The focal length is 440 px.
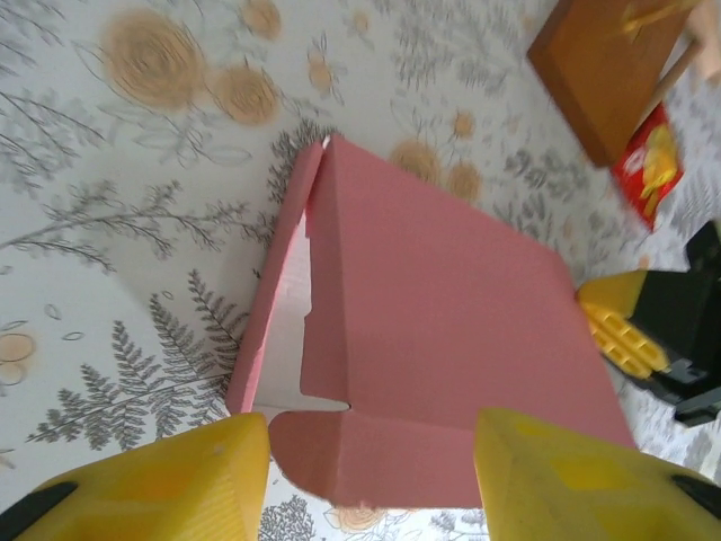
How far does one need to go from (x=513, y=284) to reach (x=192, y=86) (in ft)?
0.609

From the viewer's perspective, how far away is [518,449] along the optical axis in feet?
0.236

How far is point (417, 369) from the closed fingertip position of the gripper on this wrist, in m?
0.068

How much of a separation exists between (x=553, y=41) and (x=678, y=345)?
0.709 ft

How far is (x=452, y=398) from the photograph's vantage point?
6.42 inches

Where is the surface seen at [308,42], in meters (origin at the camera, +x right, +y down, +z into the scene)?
(-0.029, -0.118, 0.225)

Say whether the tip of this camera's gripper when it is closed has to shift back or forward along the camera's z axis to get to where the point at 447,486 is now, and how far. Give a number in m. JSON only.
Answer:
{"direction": "forward", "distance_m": 0.051}

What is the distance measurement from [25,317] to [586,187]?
1.254 feet

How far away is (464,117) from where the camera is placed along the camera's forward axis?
0.940 feet

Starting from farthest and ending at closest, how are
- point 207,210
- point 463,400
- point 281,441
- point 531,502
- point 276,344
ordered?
point 276,344
point 207,210
point 463,400
point 281,441
point 531,502

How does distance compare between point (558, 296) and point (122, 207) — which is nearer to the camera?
point (122, 207)

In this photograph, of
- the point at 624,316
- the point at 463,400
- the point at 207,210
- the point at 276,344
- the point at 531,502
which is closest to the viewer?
the point at 531,502

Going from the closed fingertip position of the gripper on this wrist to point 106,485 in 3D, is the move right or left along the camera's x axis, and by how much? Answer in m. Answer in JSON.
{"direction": "left", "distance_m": 0.040}

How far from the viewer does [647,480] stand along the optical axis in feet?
0.204

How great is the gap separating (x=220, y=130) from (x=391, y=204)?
87 mm

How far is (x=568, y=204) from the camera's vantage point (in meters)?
0.351

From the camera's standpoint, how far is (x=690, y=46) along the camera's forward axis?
1.387 feet

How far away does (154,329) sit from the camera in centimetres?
19.4

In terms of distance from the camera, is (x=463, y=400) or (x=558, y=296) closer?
(x=463, y=400)

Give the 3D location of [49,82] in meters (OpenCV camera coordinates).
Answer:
(-0.123, -0.073, 0.169)

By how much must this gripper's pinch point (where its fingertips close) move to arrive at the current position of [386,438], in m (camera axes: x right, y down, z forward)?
(0.005, 0.018, 0.043)

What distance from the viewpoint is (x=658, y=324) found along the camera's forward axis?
24.0cm

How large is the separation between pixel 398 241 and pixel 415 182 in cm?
4.8

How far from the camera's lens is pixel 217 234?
0.677 ft

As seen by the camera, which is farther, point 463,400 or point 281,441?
point 463,400

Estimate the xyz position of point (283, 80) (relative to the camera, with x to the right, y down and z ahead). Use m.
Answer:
(-0.041, -0.096, 0.220)
